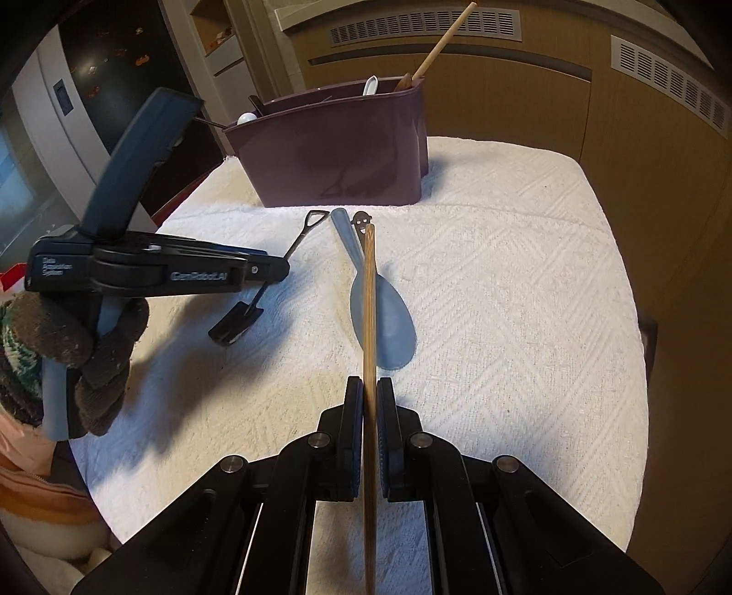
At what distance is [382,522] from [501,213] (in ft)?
0.777

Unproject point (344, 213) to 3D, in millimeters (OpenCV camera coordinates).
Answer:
(-20, -86, 238)

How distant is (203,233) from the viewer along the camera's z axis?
0.291 meters

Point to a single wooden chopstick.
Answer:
[369,298]

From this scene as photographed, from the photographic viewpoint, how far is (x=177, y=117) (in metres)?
0.083

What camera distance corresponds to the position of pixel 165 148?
0.086 meters

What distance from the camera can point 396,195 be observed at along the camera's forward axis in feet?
0.754

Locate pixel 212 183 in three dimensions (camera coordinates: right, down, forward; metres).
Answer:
(-0.261, -0.213, 0.388)

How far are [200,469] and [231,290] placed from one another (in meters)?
0.120

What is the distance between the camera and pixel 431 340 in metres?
0.163

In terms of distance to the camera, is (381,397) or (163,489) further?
(163,489)

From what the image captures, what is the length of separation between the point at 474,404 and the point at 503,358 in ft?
0.105

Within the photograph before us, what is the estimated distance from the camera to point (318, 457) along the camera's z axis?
73 mm

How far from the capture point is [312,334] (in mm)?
180

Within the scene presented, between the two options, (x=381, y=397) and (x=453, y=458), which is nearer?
(x=453, y=458)

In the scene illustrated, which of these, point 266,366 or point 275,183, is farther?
point 275,183

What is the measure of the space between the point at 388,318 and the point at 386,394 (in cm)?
5.9

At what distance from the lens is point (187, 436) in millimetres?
151
